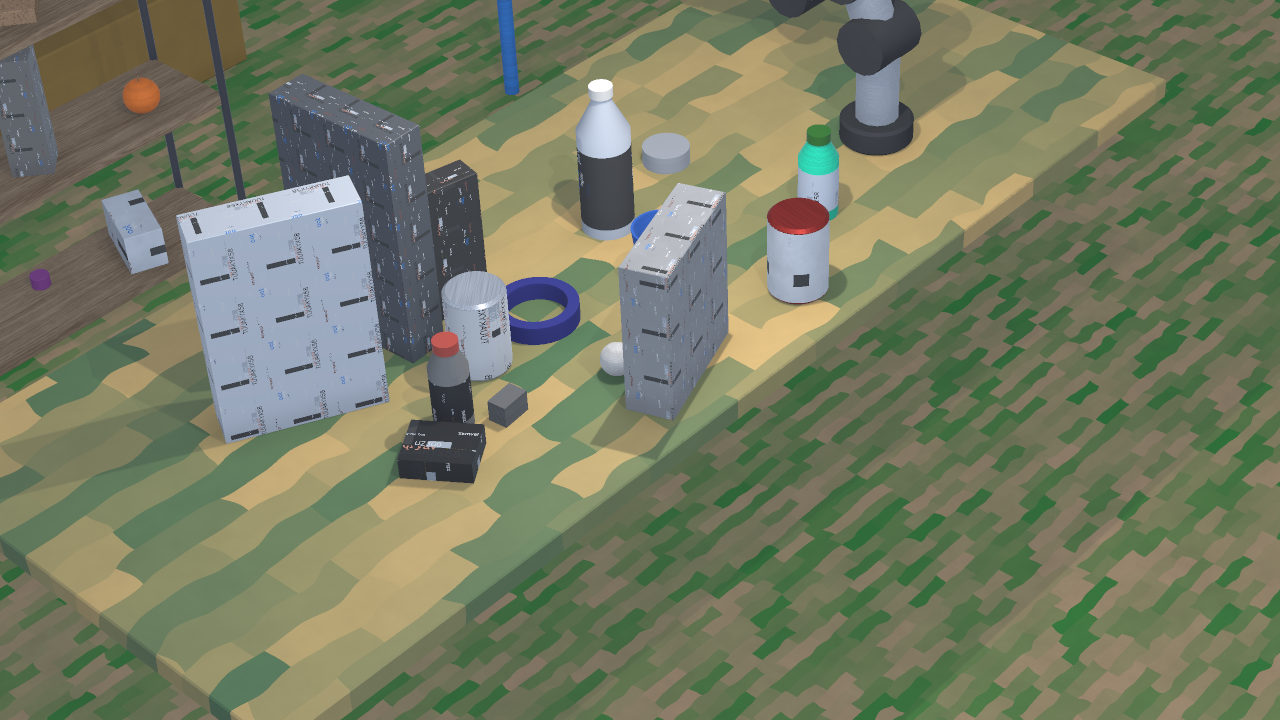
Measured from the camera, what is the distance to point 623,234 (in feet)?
9.314

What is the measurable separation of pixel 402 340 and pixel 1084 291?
1.528m

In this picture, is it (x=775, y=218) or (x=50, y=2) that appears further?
(x=50, y=2)

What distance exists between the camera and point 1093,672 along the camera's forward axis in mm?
3103

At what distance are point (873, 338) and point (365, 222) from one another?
1.334m

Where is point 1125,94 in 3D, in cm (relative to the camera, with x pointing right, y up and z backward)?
(65.6, 35.8, -305.6)

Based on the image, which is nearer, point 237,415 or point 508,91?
point 237,415

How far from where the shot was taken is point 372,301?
2511 millimetres

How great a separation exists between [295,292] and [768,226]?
0.573 m

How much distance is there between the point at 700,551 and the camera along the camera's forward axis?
3322 mm

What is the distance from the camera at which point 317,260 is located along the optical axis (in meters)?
2.453

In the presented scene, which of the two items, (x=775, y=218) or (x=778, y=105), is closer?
(x=775, y=218)

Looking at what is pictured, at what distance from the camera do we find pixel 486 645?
318.9 cm

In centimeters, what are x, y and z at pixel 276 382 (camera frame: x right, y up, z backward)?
(-40.6, -2.5, -252.9)

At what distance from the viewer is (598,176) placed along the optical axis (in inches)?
109.38

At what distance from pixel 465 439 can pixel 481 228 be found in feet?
0.997

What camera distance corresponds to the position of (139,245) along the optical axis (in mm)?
3869
